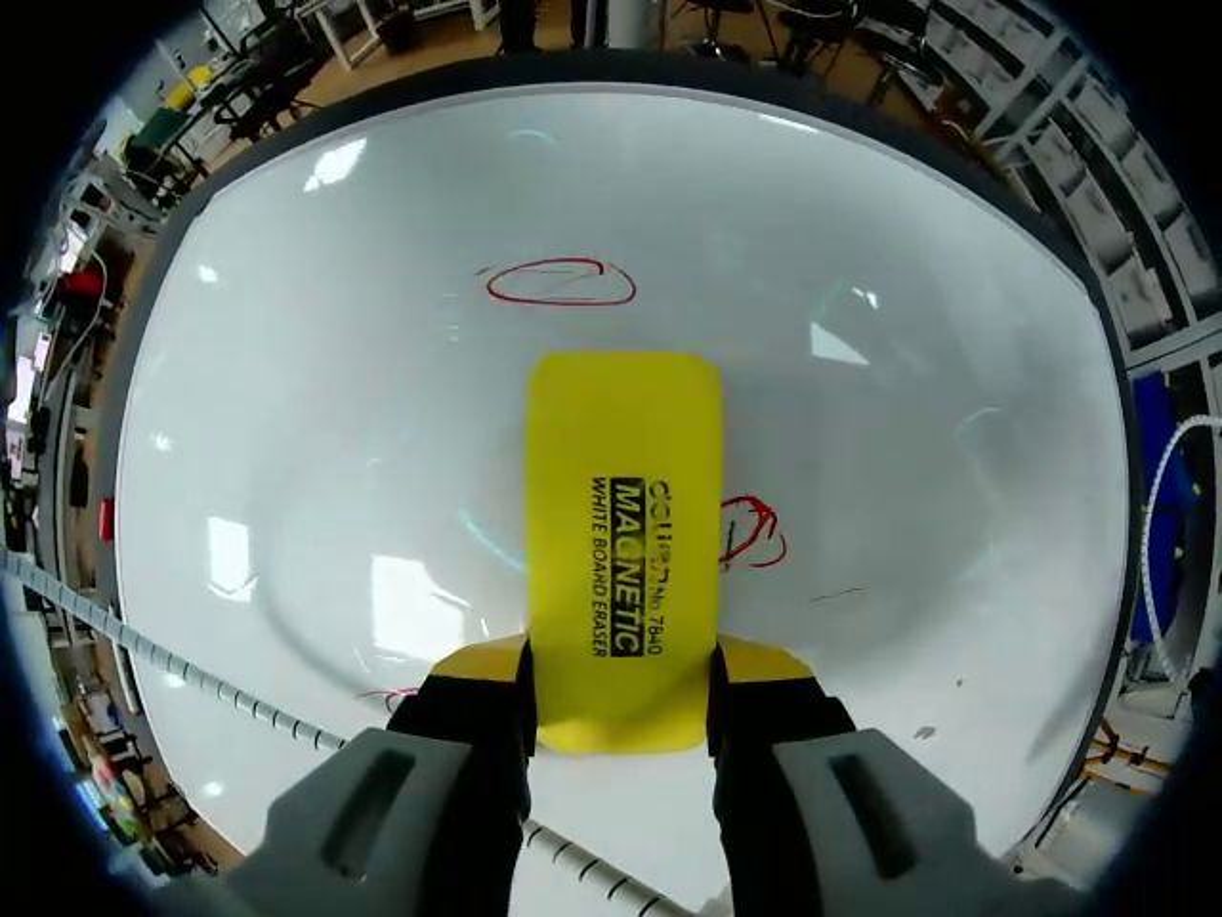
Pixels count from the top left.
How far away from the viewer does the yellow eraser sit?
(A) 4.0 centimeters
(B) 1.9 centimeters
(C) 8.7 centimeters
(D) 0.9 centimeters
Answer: (C) 8.7 centimeters
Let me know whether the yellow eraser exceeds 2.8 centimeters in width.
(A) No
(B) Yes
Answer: (B) Yes
